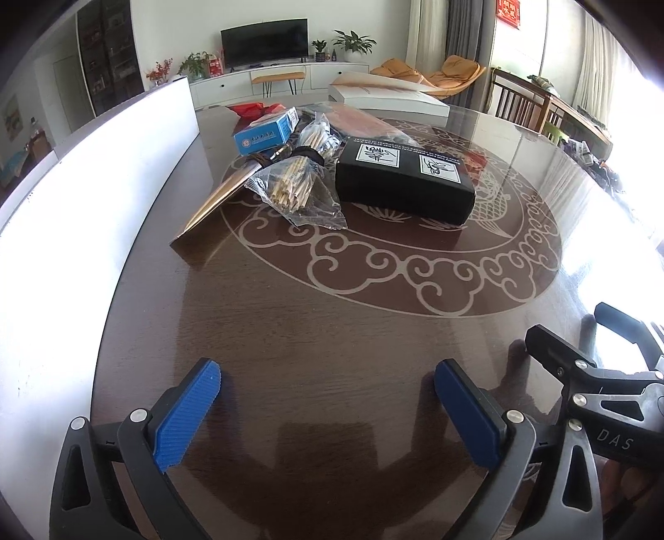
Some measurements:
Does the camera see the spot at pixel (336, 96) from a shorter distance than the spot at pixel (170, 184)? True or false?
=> false
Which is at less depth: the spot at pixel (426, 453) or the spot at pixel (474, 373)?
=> That would be the spot at pixel (426, 453).
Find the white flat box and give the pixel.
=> (386, 98)
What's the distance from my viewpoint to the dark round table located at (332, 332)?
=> 13.0 cm or so.
